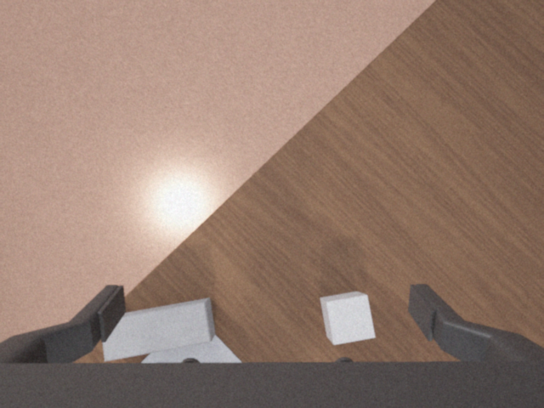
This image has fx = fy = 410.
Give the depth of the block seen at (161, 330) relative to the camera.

17 inches.

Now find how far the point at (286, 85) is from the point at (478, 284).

41 inches.

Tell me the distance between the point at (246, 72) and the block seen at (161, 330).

44 inches.

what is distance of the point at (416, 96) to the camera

20 inches.

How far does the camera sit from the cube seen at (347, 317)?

17 inches.

